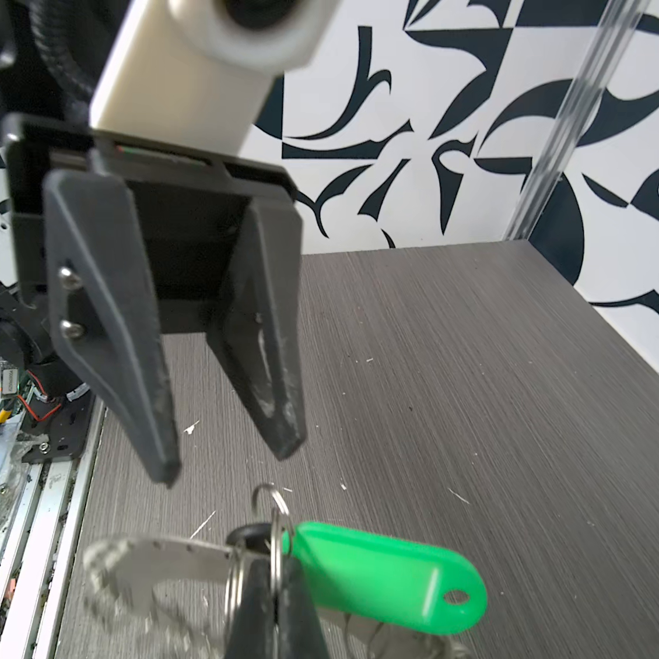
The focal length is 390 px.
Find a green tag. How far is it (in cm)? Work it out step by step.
Position in the image: (376, 577)
Endpoints: (300, 562), (487, 601)
Size in the image = √((487 - 300)² + (601 - 562)²) = 191 px
Physical size ≈ 4.4 cm
Distance from the camera = focal length · physical size / size in the image = 390 · 4.4 / 191 = 9.0 cm
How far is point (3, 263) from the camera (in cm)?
35.5
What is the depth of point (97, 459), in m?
0.422
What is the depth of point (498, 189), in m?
0.721
